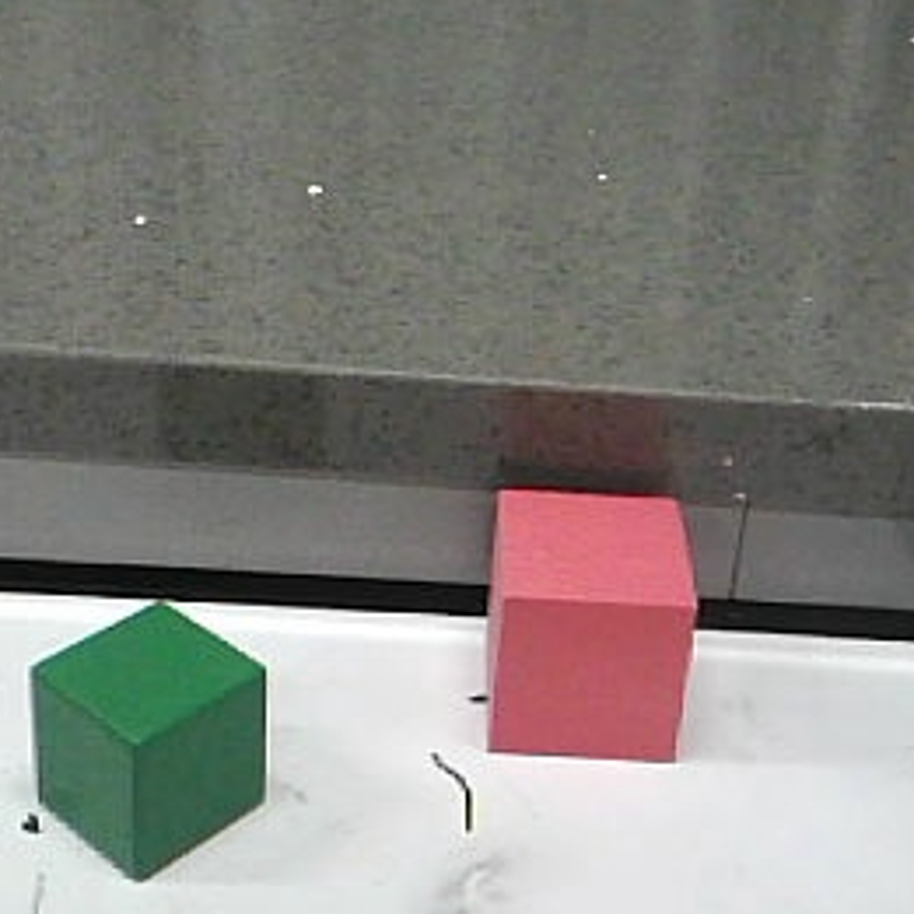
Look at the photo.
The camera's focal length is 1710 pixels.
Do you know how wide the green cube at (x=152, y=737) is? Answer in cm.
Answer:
About 7.7 centimeters.
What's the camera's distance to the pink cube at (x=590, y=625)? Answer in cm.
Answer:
That's 51.3 centimeters.
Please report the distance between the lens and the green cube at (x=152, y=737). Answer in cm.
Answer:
Looks like 46.2 centimeters.
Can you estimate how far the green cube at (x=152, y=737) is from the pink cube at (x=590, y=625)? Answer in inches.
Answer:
approx 5.2 inches
